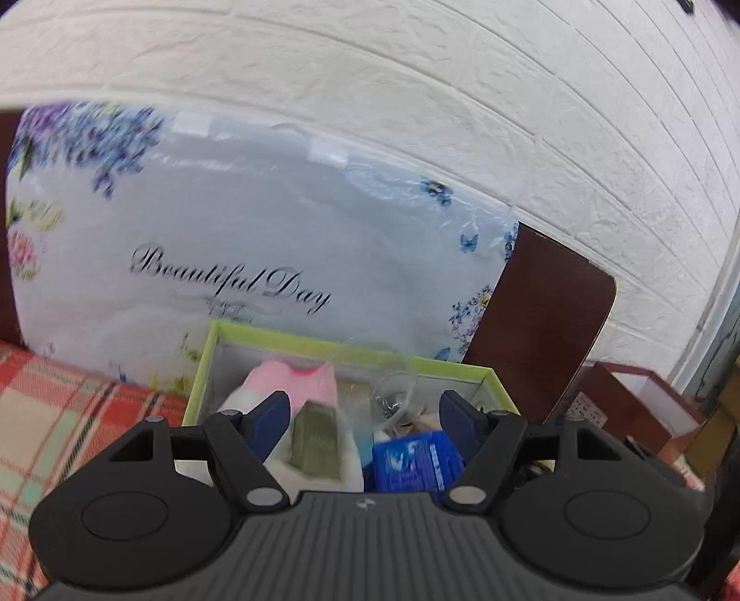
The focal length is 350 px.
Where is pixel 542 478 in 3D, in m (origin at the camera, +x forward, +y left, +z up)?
(0.060, -0.038, -0.035)

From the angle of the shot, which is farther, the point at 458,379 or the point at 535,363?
the point at 535,363

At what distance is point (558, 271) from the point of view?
1.079 feet

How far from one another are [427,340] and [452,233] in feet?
0.34

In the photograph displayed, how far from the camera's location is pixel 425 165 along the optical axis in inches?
10.79

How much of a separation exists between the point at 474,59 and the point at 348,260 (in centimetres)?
21.6

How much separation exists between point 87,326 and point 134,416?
0.10 meters

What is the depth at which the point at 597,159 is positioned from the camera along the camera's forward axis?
29.8 centimetres

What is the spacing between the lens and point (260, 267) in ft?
0.86

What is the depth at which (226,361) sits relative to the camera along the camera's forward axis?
11.13 inches

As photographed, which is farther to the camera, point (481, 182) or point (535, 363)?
point (535, 363)

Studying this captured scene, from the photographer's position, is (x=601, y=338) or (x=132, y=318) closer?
(x=132, y=318)

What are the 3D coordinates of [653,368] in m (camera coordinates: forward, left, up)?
(0.541, -0.621, -0.120)

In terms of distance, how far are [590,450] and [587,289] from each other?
0.35 metres

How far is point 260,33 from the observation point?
0.19 meters

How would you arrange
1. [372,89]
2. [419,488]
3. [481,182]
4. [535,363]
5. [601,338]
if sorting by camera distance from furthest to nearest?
[601,338] > [535,363] > [481,182] > [372,89] > [419,488]

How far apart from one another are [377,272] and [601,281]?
29.2 cm

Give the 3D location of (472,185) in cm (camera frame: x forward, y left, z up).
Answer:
(29.0, -9.9, 11.7)

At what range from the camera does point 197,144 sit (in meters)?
0.21

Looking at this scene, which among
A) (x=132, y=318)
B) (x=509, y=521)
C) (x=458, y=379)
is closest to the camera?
(x=509, y=521)

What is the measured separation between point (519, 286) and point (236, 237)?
269mm

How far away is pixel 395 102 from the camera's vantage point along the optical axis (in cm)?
24.3

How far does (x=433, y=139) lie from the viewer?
26.4cm
